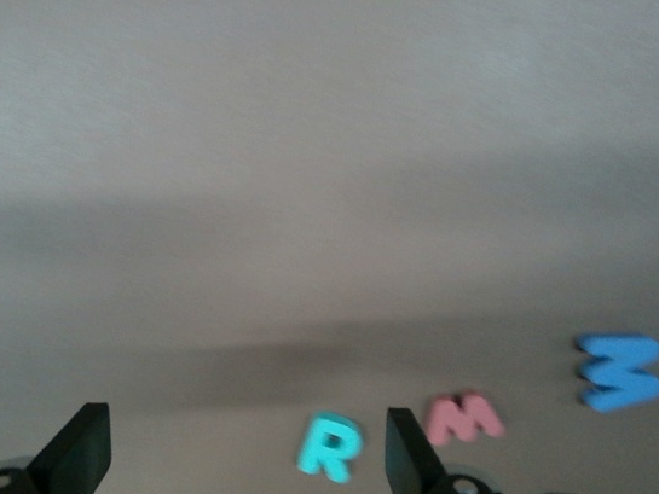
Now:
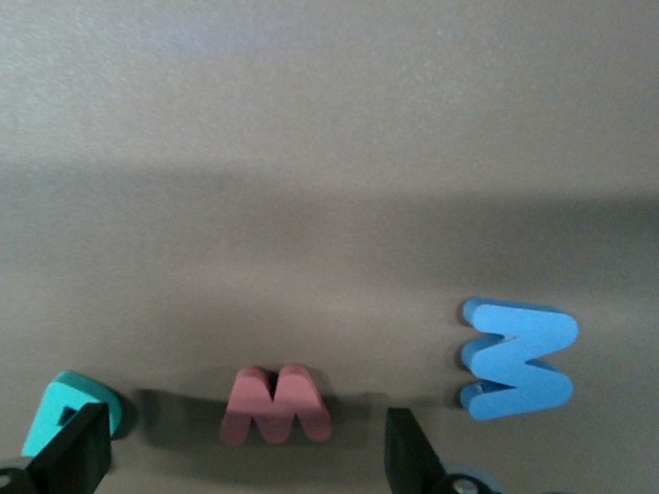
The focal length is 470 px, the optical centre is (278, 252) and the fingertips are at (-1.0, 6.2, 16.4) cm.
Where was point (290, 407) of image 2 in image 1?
[474, 417]
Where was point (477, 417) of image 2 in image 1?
[598, 410]
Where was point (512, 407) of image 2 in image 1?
[623, 401]
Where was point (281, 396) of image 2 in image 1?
[467, 410]
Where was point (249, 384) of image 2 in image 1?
[445, 405]
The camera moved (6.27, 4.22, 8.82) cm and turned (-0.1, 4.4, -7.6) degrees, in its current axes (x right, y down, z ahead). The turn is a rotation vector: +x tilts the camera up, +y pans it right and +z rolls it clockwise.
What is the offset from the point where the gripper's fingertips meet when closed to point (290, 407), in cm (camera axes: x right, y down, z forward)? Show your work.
In image 1: (474, 417)
Lens distortion: small
Without the rotation = (474, 417) rotated by (0.1, -4.4, 7.6) degrees = (410, 433)
Disparity in x = 410 − 290 = 120 px
Pixels from centre = 410 − 278 = 132 px
Depth = (focal length × move right − pixels from centre × move ahead) / disparity = (470 × 6.27 − 132 × 8.82) / 120 = (2946.9 − 1164.24) / 120 = 1782.66 / 120 = 14.9 cm
Right of the camera = (x − centre x) × depth / focal length = (290 − 278) × 14.9 / 470 = 0.4 cm
Down from the camera = (y − centre y) × depth / focal length = (407 − 252) × 14.9 / 470 = 4.9 cm
Offset = (right, down, depth) − fingertips = (0.4, 4.9, 14.9) − (-1.0, 6.2, 16.4) = (1.4, -1.3, -1.5) cm
Is that point where the fingertips would close? maybe
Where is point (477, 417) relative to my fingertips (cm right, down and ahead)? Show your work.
In image 1: (598, 410)
Lens distortion: small
Without the rotation = (598, 410) rotated by (0.1, -4.4, 7.6) degrees = (526, 439)
Disparity in x = 526 − 477 = 49 px
Pixels from centre = 526 − 278 = 248 px
Depth = (focal length × move right − pixels from centre × move ahead) / disparity = (470 × 6.27 − 248 × 8.82) / 49 = (2946.9 − 2187.36) / 49 = 759.54 / 49 = 15.5 cm
Right of the camera = (x − centre x) × depth / focal length = (477 − 278) × 15.5 / 470 = 6.6 cm
Down from the camera = (y − centre y) × depth / focal length = (417 − 252) × 15.5 / 470 = 5.4 cm
Offset = (right, down, depth) − fingertips = (6.6, 5.4, 15.5) − (-1.0, 6.2, 16.4) = (7.6, -0.8, -0.9) cm
Is that point where the fingertips would close? no
